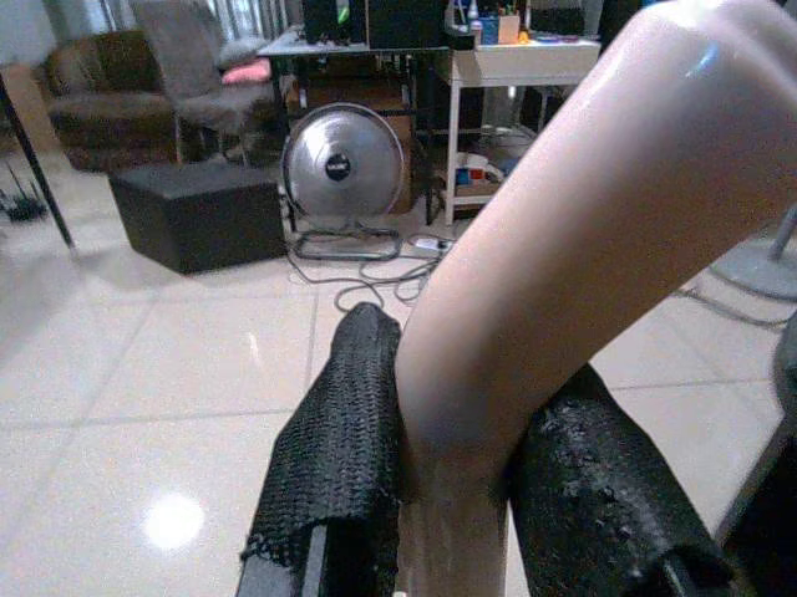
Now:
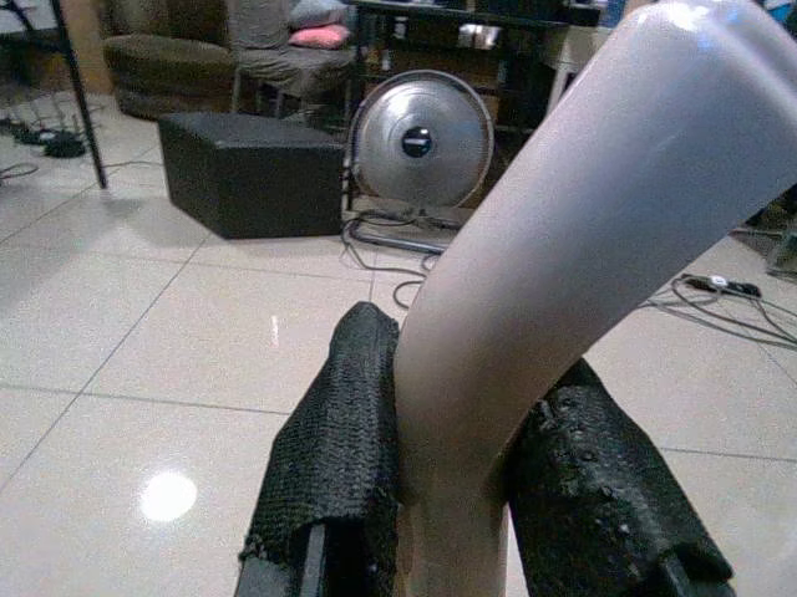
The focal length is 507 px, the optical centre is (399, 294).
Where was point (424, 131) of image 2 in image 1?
[343, 157]
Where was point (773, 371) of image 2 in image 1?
[654, 316]
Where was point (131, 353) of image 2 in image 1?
[117, 385]
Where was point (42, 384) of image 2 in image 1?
[47, 422]
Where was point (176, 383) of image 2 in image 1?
[158, 403]
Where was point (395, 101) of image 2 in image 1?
[315, 134]
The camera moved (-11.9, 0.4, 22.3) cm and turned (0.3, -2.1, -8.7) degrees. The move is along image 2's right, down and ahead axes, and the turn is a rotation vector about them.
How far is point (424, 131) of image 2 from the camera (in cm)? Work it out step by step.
Same point in image 1: (343, 157)
Lens distortion: small
Corrected for the turn = (343, 157) rotated by (-0.3, 2.1, 8.7) degrees = (383, 155)
Parallax in x = 383 − 424 = -41 px
Pixels from centre = 383 − 399 = -16 px
Depth = (focal length × move right − pixels from centre × move ahead) / parallax = (507 × (-11.9) − (-16) × 22.3) / (-41) = (-6033.3 − (-356.8)) / (-41) = -5676.5 / (-41) = 138.5 cm
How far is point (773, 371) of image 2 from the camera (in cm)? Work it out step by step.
Same point in image 1: (654, 316)
Lens distortion: small
Corrected for the turn = (654, 316) rotated by (-0.3, 2.1, 8.7) degrees = (671, 360)
Parallax in x = 671 − 773 = -102 px
Pixels from centre = 671 − 399 = 272 px
Depth = (focal length × move right − pixels from centre × move ahead) / parallax = (507 × (-11.9) − 272 × 22.3) / (-102) = (-6033.3 − 6065.6) / (-102) = -12098.9 / (-102) = 118.6 cm
